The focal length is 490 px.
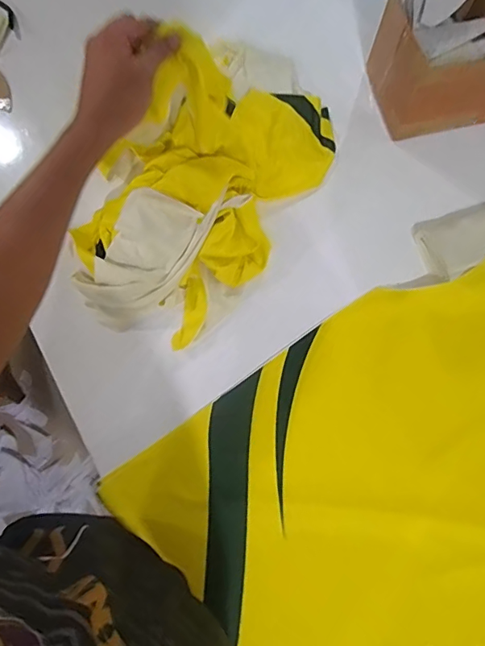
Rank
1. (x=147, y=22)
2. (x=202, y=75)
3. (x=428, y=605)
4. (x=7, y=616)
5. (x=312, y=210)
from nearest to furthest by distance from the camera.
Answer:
(x=7, y=616) → (x=147, y=22) → (x=202, y=75) → (x=428, y=605) → (x=312, y=210)

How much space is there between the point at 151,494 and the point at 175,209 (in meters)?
0.384

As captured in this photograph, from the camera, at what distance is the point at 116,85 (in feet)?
1.538

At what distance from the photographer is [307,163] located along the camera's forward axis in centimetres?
75.9

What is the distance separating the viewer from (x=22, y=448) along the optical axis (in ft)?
4.879

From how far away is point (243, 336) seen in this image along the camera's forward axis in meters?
0.702

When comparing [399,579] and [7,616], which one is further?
[399,579]

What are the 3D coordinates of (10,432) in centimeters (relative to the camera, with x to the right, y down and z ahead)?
(-71.7, 33.9, 150.3)

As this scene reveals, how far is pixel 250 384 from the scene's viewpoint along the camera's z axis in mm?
687

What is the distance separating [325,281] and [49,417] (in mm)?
1128

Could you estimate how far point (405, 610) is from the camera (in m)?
0.612

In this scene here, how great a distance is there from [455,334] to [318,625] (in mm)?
419

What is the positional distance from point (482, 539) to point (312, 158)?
58.4cm

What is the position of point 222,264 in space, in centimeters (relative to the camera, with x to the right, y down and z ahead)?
(-2.8, -8.4, 70.0)

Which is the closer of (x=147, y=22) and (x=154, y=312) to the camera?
(x=147, y=22)

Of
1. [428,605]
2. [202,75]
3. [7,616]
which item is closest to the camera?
[7,616]

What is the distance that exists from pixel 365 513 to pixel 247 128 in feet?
1.924

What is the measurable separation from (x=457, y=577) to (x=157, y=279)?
553 millimetres

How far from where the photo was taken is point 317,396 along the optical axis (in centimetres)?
67.4

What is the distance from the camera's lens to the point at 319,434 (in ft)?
2.168

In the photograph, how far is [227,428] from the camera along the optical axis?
2.208 feet

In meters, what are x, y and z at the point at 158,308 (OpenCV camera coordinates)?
(-0.122, -0.020, 0.707)

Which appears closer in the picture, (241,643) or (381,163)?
(241,643)
